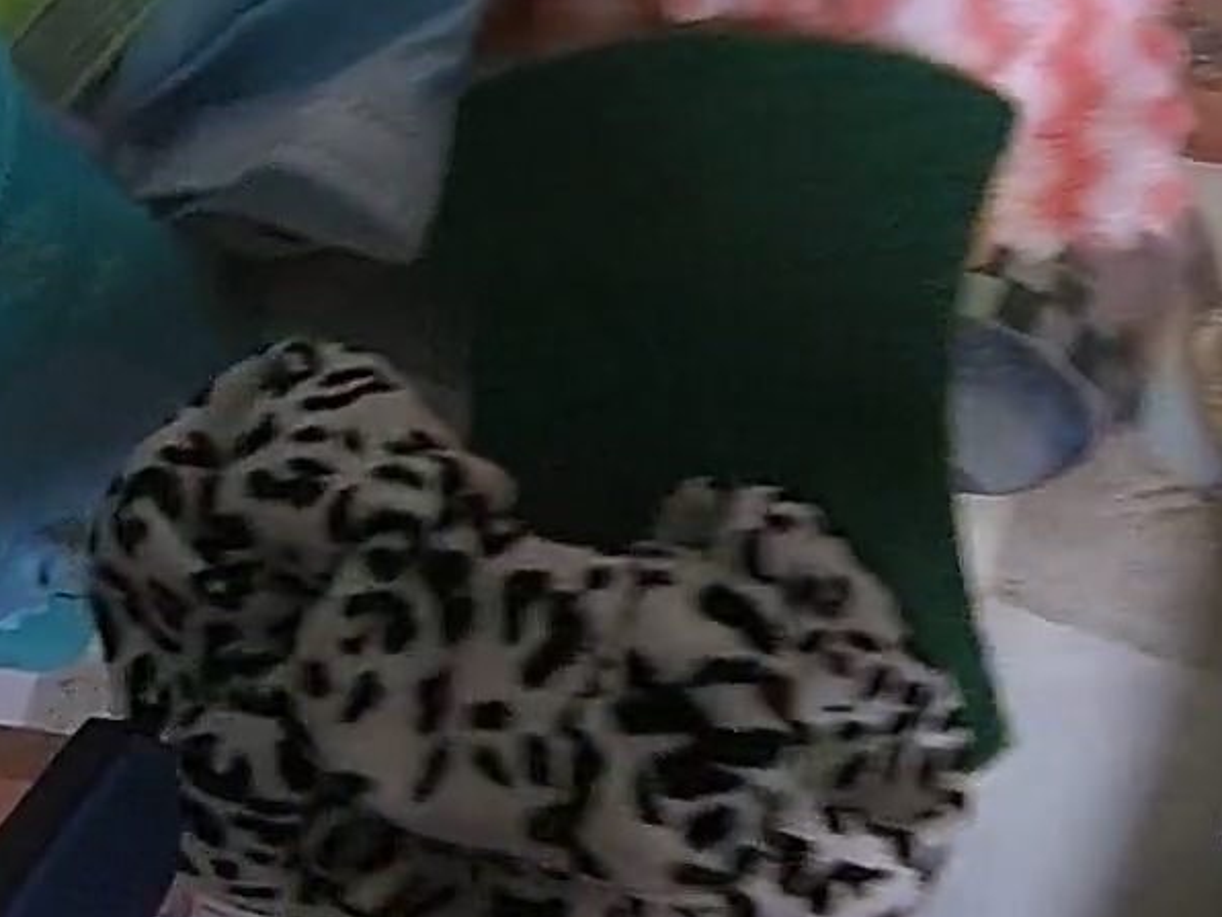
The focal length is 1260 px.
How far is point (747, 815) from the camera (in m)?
0.104
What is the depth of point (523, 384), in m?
0.155
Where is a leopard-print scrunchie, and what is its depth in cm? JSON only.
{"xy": [548, 692], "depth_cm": 10.3}
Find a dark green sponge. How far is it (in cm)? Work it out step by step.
Position in the image: (712, 292)
Endpoints: (470, 394), (949, 396)
Span in the image = √((949 − 470)² + (396 − 394)²) = 479 px
Real span ≈ 5.9 cm
Depth = focal length × real span / span in the image = 1260 × 5.9 / 479 = 15.5 cm
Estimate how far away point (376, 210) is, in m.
0.148
